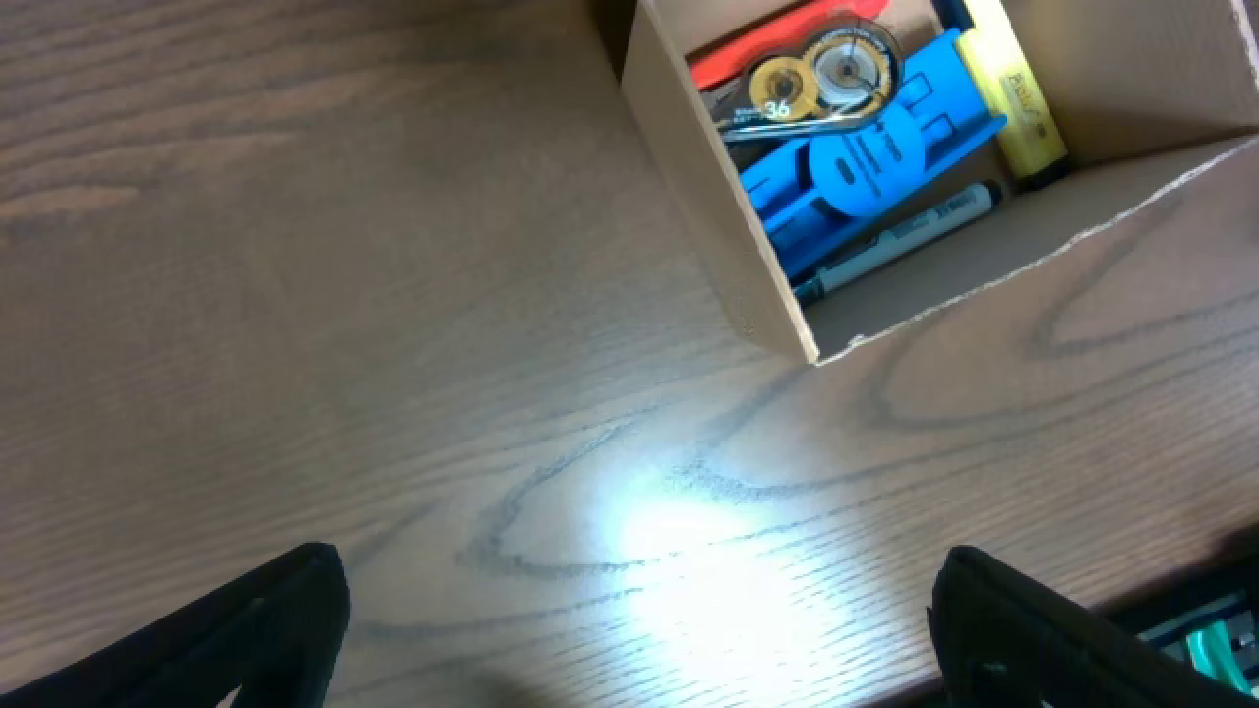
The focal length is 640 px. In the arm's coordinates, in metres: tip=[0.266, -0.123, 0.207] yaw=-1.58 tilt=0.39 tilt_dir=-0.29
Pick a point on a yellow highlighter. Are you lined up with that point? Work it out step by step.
Yellow highlighter: pixel (1029, 138)
Going straight down, the gripper lands at: (582, 386)
Error right in the picture: about 0.208 m
Error up in the picture: about 0.120 m
Picture right, in the arm's axes = (cos(yaw), sin(yaw)) = (cos(-1.58), sin(-1.58)) = (-0.009, -1.000)
Picture up, in the arm's axes = (-sin(yaw), cos(yaw)) = (1.000, -0.009)
Move = error right * picture right + error up * picture up = 0.208 * (-0.009, -1.000) + 0.120 * (1.000, -0.009) = (0.118, -0.209) m
New position = tip + move = (0.266, -0.123) + (0.118, -0.209) = (0.384, -0.332) m
Distance to move = sqrt(0.118^2 + (-0.209)^2) = 0.240 m
Lined up (within 0.02 m)? 0.240 >= 0.02, so no
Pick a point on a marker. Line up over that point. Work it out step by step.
Marker: pixel (976, 199)
Going straight down, the gripper lands at: (582, 386)
Error right in the picture: about 0.186 m
Error up in the picture: about 0.092 m
Picture right, in the arm's axes = (cos(yaw), sin(yaw)) = (cos(-1.58), sin(-1.58)) = (-0.009, -1.000)
Picture up, in the arm's axes = (-sin(yaw), cos(yaw)) = (1.000, -0.009)
Move = error right * picture right + error up * picture up = 0.186 * (-0.009, -1.000) + 0.092 * (1.000, -0.009) = (0.090, -0.187) m
New position = tip + move = (0.266, -0.123) + (0.090, -0.187) = (0.356, -0.310) m
Distance to move = sqrt(0.090^2 + (-0.187)^2) = 0.208 m
Lined up before moving (within 0.02 m)? 0.208 >= 0.02, so no
